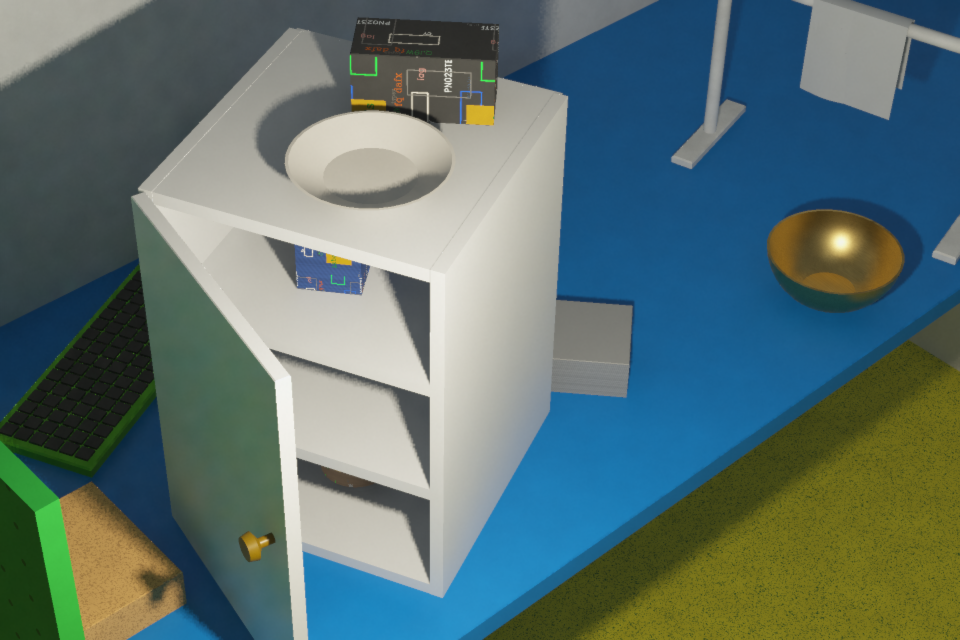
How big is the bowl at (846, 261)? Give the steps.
Actual size ~ 15.8 cm
Edge pixels: (769, 261), (903, 261)
Apparent size = 903 - 769 = 134 px
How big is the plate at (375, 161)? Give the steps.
Actual size ~ 15.3 cm
Edge pixels: (285, 161), (454, 161)
Apparent size = 454 - 285 = 169 px
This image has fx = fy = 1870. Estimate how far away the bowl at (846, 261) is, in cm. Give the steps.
Distance from the camera = focal length * actual size / apparent size = 1870 * 15.8 / 134 = 220.5 cm
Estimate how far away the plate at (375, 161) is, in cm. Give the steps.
Distance from the camera = focal length * actual size / apparent size = 1870 * 15.3 / 169 = 169.3 cm
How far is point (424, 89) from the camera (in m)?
1.755
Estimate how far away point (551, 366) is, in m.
2.045
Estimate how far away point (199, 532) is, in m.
1.879
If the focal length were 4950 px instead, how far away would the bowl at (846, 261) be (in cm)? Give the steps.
Distance from the camera = focal length * actual size / apparent size = 4950 * 15.8 / 134 = 583.7 cm
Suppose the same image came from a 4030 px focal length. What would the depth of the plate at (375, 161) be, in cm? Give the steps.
Distance from the camera = focal length * actual size / apparent size = 4030 * 15.3 / 169 = 364.8 cm
